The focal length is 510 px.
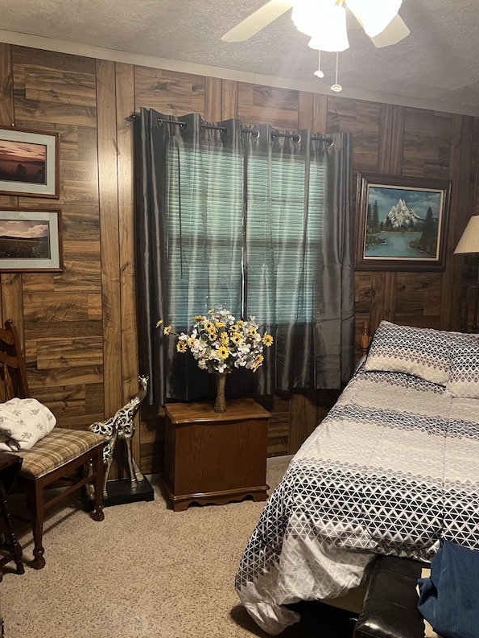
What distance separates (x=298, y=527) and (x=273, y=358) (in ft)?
5.44

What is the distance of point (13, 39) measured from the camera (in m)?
2.76

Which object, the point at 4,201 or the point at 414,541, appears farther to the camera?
the point at 4,201

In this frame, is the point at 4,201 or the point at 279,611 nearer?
the point at 279,611

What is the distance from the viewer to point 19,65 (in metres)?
2.81

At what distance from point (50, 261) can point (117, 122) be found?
3.02 ft

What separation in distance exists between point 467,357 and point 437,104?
197 cm

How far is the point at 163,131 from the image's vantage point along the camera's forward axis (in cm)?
309

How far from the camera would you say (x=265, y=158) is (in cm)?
334

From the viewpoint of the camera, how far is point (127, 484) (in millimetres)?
3175

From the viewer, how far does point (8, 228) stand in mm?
2876

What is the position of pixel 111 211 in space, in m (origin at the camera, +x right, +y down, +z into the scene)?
(-0.78, -0.65, 3.11)

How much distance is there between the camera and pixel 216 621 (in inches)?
83.9

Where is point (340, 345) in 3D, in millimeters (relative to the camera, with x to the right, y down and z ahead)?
(719, 188, 3664)

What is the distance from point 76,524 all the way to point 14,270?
57.6 inches

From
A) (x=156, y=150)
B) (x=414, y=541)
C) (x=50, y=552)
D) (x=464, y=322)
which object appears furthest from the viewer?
(x=464, y=322)

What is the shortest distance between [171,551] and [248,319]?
1484 millimetres

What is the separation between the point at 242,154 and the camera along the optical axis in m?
3.29

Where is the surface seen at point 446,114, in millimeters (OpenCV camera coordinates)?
(1583, -1565, 3955)

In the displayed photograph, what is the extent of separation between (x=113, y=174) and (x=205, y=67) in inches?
35.1

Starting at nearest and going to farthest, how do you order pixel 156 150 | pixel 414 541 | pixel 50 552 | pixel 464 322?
pixel 414 541
pixel 50 552
pixel 156 150
pixel 464 322

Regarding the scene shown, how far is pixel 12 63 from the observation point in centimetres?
279

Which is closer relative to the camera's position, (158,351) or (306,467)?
(306,467)
